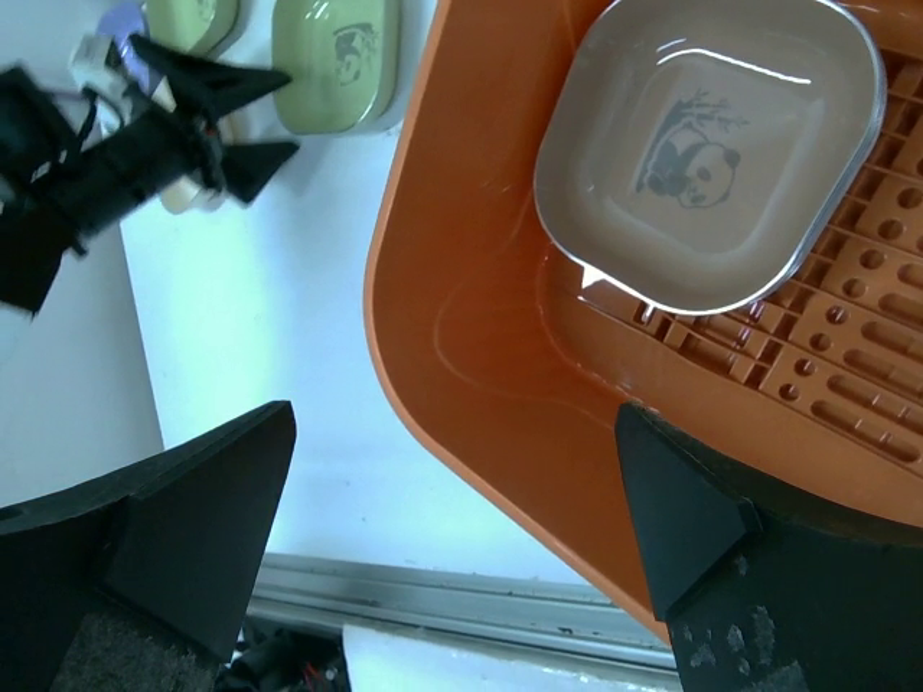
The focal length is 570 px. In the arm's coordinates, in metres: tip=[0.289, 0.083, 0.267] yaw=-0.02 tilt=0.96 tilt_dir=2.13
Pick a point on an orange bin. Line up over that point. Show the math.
Orange bin: pixel (508, 353)
Spot straight below the gripper: (710, 341)
Gap right in the picture ≈ -0.104 m
Gap up in the picture ≈ -0.010 m
Picture right, in the arm's axes = (cos(yaw), sin(yaw)) = (cos(-0.02), sin(-0.02)) = (1.000, -0.020)
Picture up, in the arm's axes = (-sin(yaw), cos(yaw)) = (0.020, 1.000)
Move = gap right × picture right + gap up × picture up = -0.104 × (1.000, -0.020) + (-0.010) × (0.020, 1.000) = (-0.104, -0.008) m
Target = tip + move = (0.289, 0.083) + (-0.104, -0.008) = (0.185, 0.075) m
Distance to move = √((-0.104)² + (-0.008)²) = 0.104 m
Lined up to begin with (within 0.02 m)? 0.104 ≥ 0.02, so no
